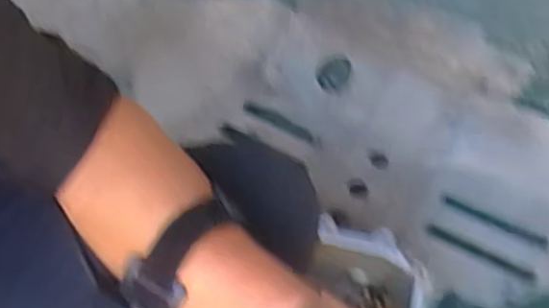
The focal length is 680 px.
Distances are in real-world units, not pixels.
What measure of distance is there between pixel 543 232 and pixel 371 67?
1.115 feet

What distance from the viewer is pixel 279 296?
336mm

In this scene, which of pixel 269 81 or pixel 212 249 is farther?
pixel 269 81

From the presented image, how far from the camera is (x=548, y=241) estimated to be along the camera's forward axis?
0.875 metres

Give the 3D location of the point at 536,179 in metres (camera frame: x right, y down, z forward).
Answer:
(0.355, 0.035, 0.926)

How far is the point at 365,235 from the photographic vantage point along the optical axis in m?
0.730

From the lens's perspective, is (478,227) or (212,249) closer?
(212,249)

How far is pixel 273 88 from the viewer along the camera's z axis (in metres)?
1.055

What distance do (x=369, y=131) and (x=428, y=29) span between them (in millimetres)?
175

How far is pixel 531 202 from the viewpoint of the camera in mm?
906

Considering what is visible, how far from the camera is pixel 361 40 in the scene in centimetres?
102.7

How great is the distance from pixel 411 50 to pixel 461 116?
0.121 m

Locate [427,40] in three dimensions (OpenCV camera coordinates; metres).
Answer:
(0.223, -0.165, 1.007)

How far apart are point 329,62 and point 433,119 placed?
176mm

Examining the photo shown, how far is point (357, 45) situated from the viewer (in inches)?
40.61

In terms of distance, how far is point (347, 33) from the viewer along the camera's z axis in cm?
103.4

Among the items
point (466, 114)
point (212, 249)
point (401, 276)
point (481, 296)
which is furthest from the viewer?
point (466, 114)

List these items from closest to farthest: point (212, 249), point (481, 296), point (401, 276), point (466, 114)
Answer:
point (212, 249), point (401, 276), point (481, 296), point (466, 114)

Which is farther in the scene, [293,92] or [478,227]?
[293,92]

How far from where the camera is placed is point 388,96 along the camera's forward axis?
1.014 metres

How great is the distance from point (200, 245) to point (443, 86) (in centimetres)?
72.8

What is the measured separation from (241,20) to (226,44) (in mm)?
44

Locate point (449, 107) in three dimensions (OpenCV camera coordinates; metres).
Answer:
(0.254, -0.067, 0.997)
